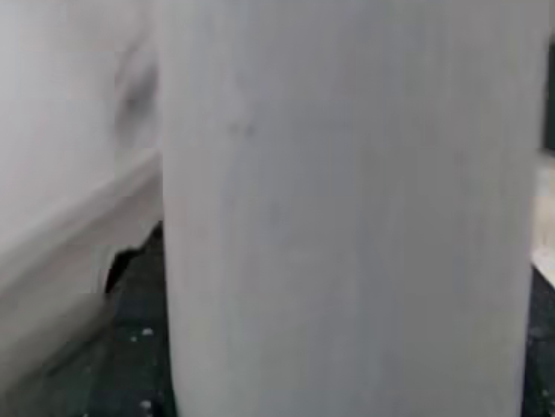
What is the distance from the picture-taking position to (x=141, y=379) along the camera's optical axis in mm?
63

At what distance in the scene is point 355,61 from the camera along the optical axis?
0.052m

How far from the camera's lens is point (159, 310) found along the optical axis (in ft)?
0.235

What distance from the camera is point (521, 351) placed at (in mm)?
63

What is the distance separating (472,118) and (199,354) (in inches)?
1.31

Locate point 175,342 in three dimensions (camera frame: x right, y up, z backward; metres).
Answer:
(-0.010, -0.013, -0.063)

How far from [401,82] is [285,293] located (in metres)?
0.021

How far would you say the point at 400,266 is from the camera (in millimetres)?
55

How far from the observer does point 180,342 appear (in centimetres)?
6.1

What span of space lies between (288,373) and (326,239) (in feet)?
0.042

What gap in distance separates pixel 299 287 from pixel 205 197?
12 millimetres

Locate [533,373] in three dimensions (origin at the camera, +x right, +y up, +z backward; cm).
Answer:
(2.6, -1.7, -6.5)

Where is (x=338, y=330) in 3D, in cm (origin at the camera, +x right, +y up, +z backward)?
(0.5, -1.1, -5.5)

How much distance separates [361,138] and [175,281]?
2.3cm

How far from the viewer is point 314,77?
0.053 metres

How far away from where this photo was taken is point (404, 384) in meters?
0.056

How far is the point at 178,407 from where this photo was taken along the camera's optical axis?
0.207 ft
